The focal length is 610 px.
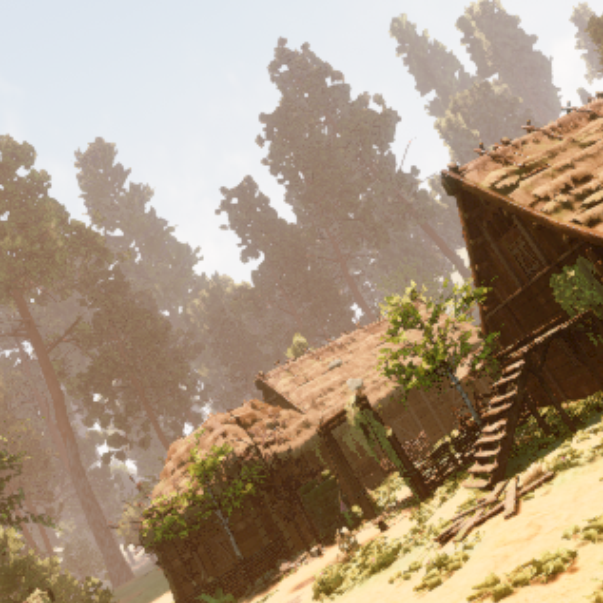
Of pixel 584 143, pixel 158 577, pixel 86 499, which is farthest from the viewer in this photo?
pixel 86 499

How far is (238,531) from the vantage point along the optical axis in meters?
24.8

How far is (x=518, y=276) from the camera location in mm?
18474

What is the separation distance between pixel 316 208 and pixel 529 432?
64575 mm

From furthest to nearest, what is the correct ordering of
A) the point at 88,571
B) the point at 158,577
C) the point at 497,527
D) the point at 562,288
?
the point at 88,571 > the point at 158,577 > the point at 562,288 > the point at 497,527

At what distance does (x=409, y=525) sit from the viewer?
52.1ft

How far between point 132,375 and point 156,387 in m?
2.65

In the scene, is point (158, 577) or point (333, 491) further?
point (158, 577)

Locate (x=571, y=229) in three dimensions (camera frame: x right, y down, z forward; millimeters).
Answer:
(6542, -1746, 13886)

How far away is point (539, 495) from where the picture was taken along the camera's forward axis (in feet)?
36.8

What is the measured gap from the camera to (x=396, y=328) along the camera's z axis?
1905cm

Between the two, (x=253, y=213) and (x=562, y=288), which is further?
(x=253, y=213)

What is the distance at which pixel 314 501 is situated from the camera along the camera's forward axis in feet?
70.7

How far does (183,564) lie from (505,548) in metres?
17.4

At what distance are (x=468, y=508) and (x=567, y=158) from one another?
10093 millimetres

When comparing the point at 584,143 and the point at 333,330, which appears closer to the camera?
the point at 584,143

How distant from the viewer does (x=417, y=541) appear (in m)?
13.4

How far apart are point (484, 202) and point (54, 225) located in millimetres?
50420

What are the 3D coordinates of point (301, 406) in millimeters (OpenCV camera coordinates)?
(202, 5340, 32112)

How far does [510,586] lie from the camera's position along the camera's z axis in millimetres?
8208

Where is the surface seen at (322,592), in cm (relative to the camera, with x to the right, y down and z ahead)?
(56, 633, 1376)

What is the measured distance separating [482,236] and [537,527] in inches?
438

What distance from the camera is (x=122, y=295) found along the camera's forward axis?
6716 centimetres
